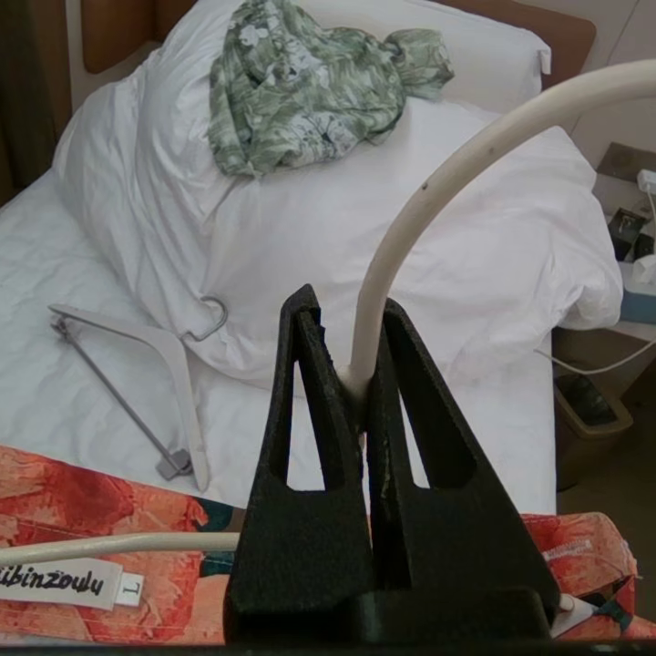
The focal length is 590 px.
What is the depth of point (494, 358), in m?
1.03
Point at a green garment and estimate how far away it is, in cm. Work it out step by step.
Pixel: (312, 85)
Opposite edges: (212, 86), (439, 93)
Size in pixels = √((439 − 212)² + (93 − 86)²) = 227 px
Physical size ≈ 38.8 cm
Distance = focal length × physical size ÷ size in pixels = 590 × 38.8 ÷ 227 = 100.8 cm
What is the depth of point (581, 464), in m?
1.53
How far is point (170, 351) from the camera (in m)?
0.98
